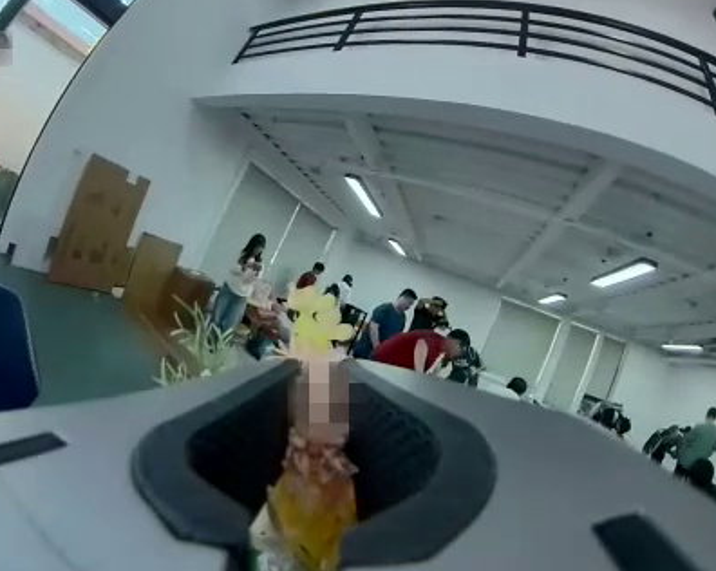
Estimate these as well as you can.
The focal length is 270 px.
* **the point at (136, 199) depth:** 216 centimetres.
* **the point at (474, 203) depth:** 303 centimetres.
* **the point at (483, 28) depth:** 142 centimetres.
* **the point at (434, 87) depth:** 135 centimetres.
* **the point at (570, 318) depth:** 531 centimetres.
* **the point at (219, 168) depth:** 312 centimetres.
